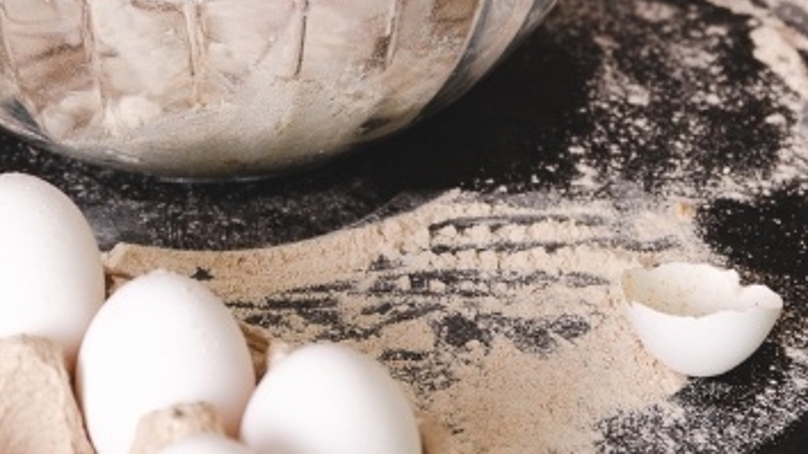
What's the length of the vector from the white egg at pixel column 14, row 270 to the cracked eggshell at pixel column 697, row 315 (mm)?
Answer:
Around 203mm.
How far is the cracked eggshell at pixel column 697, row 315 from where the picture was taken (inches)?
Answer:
Looks like 28in.
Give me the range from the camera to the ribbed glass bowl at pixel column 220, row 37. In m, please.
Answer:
Approximately 0.70m.
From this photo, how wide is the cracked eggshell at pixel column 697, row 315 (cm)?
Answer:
My estimate is 4cm.
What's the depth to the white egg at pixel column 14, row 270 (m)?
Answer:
0.64m from the camera.
